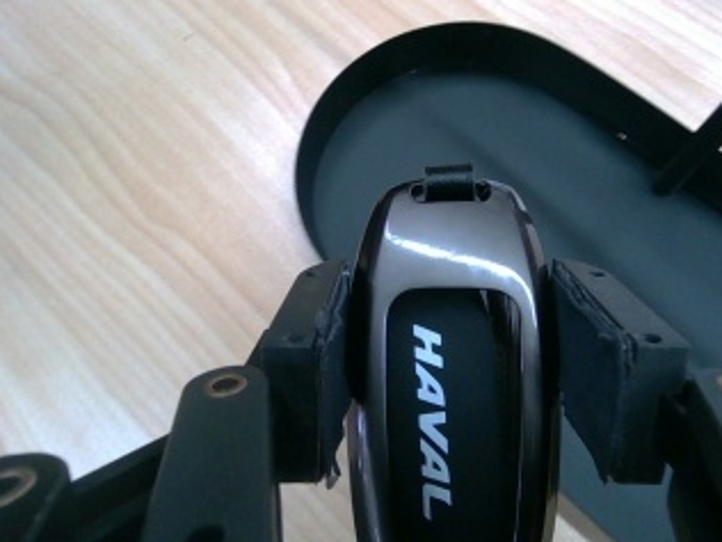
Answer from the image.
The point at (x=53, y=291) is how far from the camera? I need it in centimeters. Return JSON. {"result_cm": 26.9}
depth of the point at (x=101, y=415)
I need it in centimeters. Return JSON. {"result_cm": 24.6}
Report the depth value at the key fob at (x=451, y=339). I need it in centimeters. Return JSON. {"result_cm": 8.6}
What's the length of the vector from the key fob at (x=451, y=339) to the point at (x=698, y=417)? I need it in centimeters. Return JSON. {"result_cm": 3.9}
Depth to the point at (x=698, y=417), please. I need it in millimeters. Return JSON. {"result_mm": 60}
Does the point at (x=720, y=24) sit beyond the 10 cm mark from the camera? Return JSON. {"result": true}
